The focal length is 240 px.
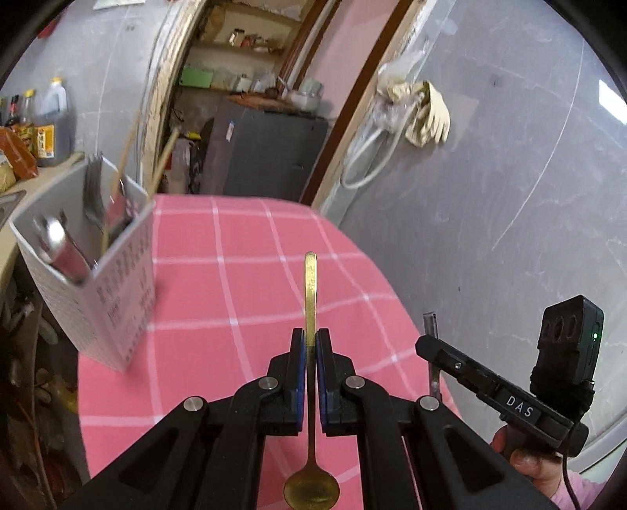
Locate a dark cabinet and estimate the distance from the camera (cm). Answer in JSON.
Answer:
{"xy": [270, 153], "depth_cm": 108.9}

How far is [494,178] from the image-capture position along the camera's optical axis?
1.678ft

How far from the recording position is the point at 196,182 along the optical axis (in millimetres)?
1521

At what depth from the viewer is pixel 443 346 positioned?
0.154 metres

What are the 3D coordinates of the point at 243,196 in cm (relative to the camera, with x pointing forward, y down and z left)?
(119.9, -40.2, 35.0)

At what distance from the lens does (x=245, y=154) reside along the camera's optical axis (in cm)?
102.2

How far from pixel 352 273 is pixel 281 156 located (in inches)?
37.46

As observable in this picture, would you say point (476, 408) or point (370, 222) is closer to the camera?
point (476, 408)

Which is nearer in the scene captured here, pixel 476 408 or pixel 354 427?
pixel 354 427

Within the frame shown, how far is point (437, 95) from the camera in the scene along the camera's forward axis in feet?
1.812

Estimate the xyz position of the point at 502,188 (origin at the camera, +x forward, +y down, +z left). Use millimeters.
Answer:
(497, -241, -553)

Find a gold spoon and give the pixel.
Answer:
(312, 298)

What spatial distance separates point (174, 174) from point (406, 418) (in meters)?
1.720

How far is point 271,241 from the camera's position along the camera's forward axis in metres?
0.404

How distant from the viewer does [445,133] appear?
0.602 meters

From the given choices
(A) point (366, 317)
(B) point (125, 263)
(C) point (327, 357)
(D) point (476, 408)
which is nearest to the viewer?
(C) point (327, 357)

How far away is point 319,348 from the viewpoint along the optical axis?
0.339 feet

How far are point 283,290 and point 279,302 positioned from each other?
2.5 centimetres

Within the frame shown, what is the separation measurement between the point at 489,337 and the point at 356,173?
0.773m
